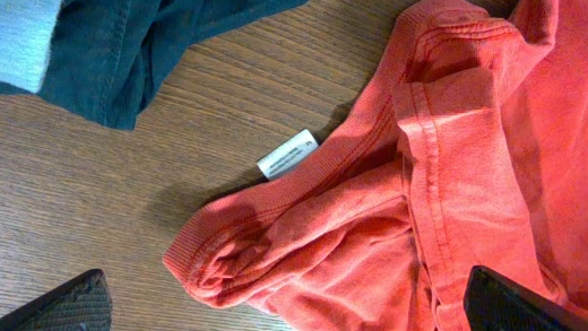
Measured from the camera, the surface at x=18, y=304 is 19.4 centimetres away.
Measured from the camera, the dark blue garment at x=188, y=22 is 14.8 centimetres away.
Measured from the camera, the small white tag at x=288, y=154 is 19.9 centimetres away.
